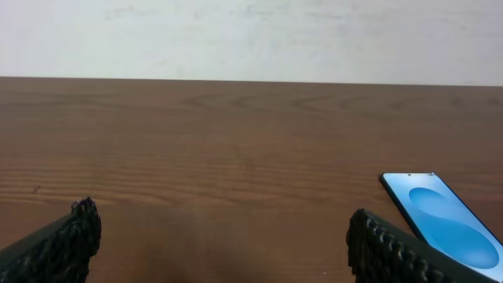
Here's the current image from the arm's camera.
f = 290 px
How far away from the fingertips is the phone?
Roughly 31.7 centimeters
